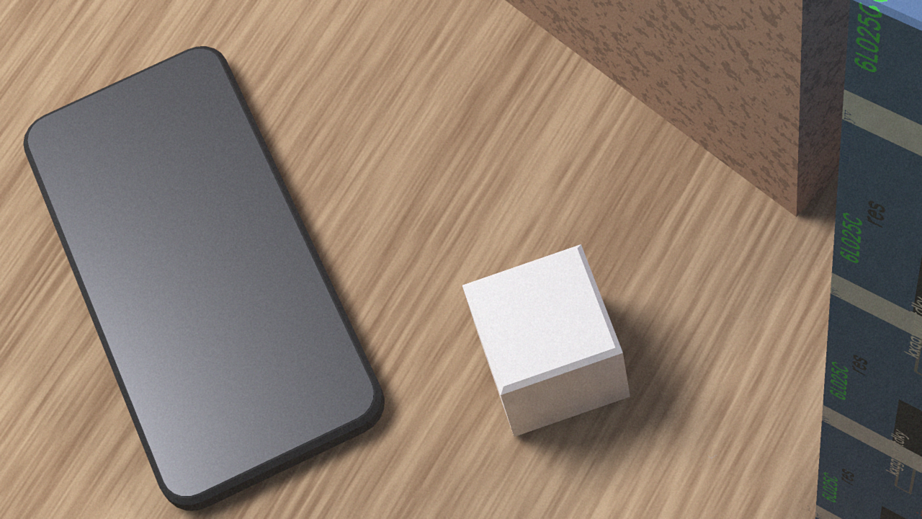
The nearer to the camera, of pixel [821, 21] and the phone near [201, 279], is pixel [821, 21].
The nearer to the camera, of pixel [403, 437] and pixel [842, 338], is pixel [842, 338].
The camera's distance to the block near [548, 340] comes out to five hundred thirty-one millimetres.
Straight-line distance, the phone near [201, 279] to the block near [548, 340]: one hundred fourteen millimetres.
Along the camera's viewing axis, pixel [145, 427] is five hundred sixty-five millimetres out.
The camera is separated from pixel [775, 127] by five hundred thirty-nine millimetres.
